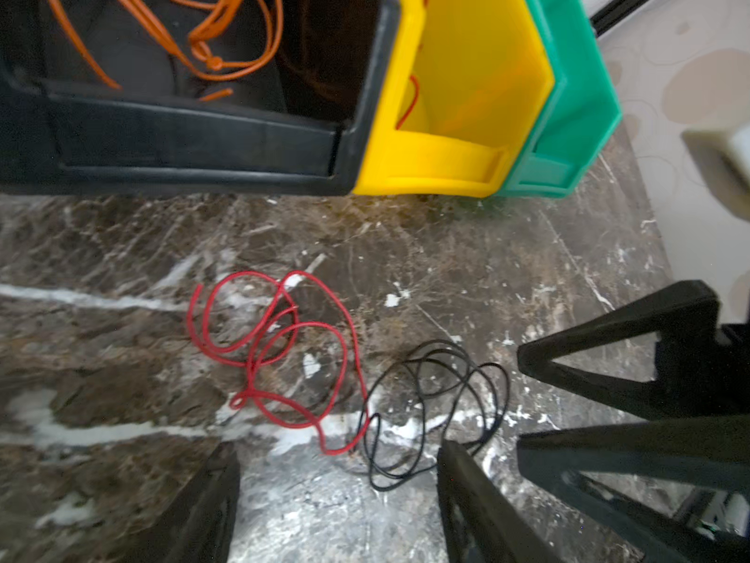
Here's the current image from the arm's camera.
Operator: in the cam frame, jaws up or down toward the yellow bin at x=468, y=45
Robot: Up.
Operator: Tell me whether the jaws would still fall short of the green plastic bin at x=581, y=116 once pushed 12 cm along their axis.
Robot: Yes.
Operator: How far is the yellow bin at x=468, y=45 displaced sideways from the gripper fingers?
Robot: Right: 8.9 cm.
Operator: Along the hand's up/down axis, how far is the green plastic bin at x=581, y=116 from the gripper's pointing line?
Robot: Up: 8.5 cm.
Operator: Distance the end effector must still advance to draw even with the yellow bin at x=468, y=45?
Robot: 18.6 cm.
Operator: To get my fingers lined up with the green plastic bin at x=581, y=116, which way and how far do I move sideways?
Robot: Right: 20.5 cm.
